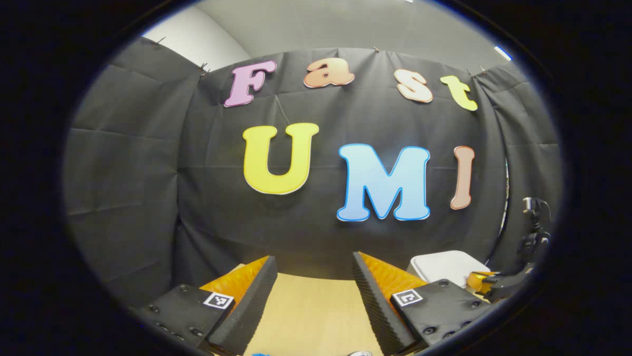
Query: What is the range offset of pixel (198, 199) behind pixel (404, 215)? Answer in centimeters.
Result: 21.9 cm
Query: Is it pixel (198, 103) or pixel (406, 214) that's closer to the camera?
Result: pixel (406, 214)
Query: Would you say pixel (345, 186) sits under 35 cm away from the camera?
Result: no
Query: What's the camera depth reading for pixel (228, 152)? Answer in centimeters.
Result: 70.5 cm
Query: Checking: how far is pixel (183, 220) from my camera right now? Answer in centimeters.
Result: 73.8 cm
